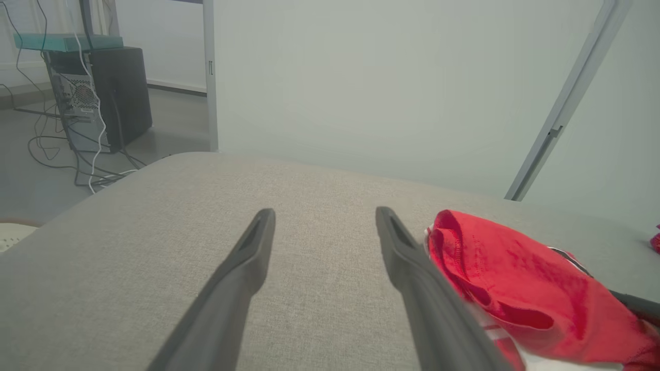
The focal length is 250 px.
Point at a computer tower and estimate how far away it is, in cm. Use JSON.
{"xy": [115, 65], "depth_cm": 106.1}
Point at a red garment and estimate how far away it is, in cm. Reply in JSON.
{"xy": [468, 250], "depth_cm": 24.3}
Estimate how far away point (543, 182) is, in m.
0.793
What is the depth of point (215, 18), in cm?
63.6
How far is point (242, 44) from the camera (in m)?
0.661
